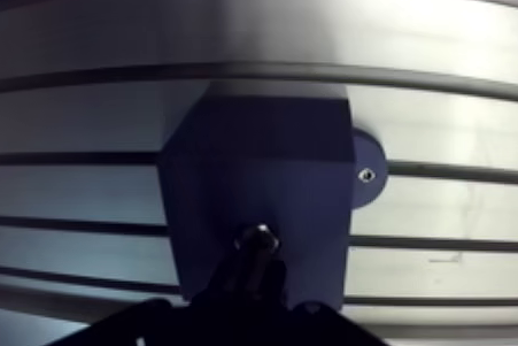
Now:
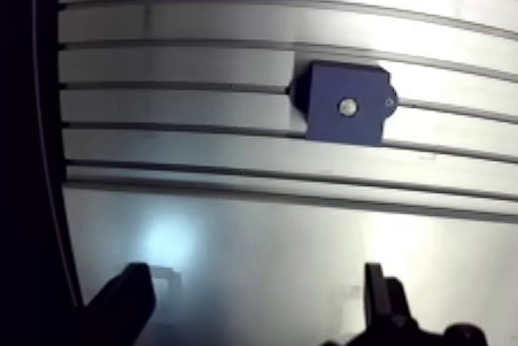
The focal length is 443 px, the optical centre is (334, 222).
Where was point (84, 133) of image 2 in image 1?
out of view
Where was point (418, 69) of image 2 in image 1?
[429, 99]
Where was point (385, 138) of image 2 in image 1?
[363, 235]
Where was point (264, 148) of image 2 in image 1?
[150, 254]
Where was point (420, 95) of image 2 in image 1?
[433, 155]
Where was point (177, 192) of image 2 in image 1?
[47, 310]
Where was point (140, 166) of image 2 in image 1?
out of view
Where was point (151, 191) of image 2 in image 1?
[16, 306]
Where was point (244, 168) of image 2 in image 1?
[127, 281]
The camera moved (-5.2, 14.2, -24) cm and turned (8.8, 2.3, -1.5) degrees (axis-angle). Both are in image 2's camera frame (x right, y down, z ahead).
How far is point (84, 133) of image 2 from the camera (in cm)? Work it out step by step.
Match in image 1: out of view, so can't triangulate
Estimated depth ≈ 47.7 cm
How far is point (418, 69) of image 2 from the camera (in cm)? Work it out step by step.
Match in image 1: (429, 99)
Lens distortion: too large to triangulate
Estimated depth ≈ 46.1 cm
